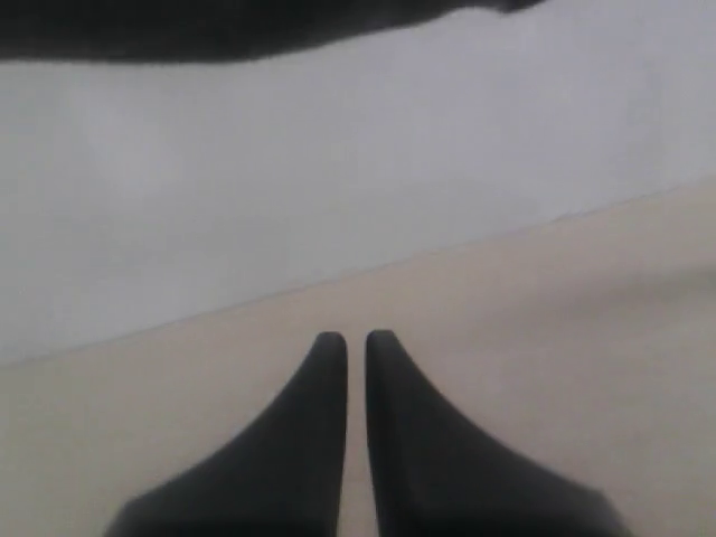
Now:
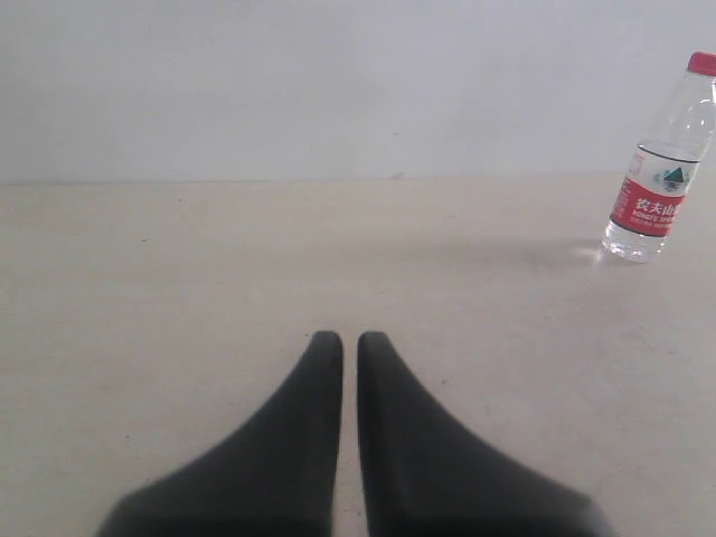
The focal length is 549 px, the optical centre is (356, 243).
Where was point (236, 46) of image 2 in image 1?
[416, 149]
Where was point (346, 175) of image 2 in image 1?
[535, 226]
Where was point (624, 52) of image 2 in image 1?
out of view
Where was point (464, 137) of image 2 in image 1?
[652, 161]
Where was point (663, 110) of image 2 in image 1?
out of view
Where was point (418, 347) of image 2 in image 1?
[649, 403]
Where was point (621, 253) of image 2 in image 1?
out of view
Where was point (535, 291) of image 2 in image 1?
out of view
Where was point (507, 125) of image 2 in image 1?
[698, 139]
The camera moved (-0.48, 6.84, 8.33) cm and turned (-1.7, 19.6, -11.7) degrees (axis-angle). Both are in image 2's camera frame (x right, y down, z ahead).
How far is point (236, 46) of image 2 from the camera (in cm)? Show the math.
Same point in image 1: (416, 149)
Lens distortion: small
Without the rotation = (416, 149) rotated by (1.7, -19.6, 11.7) degrees = (247, 125)
Parallax in y = 125 - 46 = 79 px
Pixels from centre = 125 - 243 = -118 px
Depth = (focal length * move down - pixels from centre * move ahead) / parallax = (549 * 6.84 - (-118) * 8.33) / 79 = (3755.16 - (-982.94)) / 79 = 4738.1 / 79 = 60.0 cm
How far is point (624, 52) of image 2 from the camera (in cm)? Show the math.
Same point in image 1: out of view, so can't triangulate
Estimated depth ~ 73.5 cm
